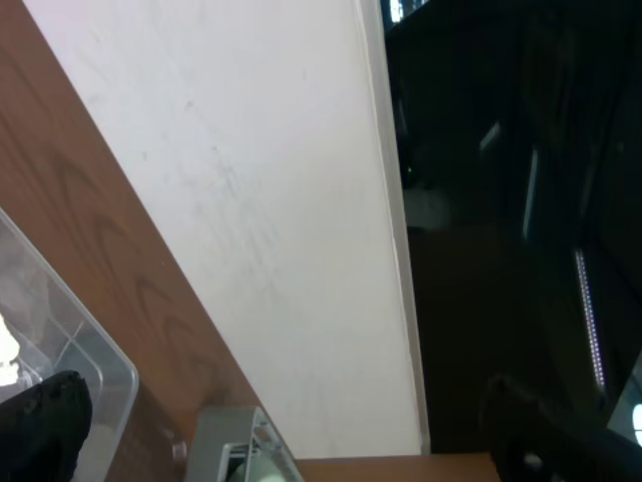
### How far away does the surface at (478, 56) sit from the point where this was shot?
53.2 cm.

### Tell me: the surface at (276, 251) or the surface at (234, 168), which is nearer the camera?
The surface at (234, 168).

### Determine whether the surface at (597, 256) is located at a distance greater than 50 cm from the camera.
Yep.

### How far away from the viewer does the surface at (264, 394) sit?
100.7 cm.

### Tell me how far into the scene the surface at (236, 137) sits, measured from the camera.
57.8 cm.

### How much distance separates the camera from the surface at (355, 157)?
60.5 cm.

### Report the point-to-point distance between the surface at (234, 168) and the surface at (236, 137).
4.7 cm.

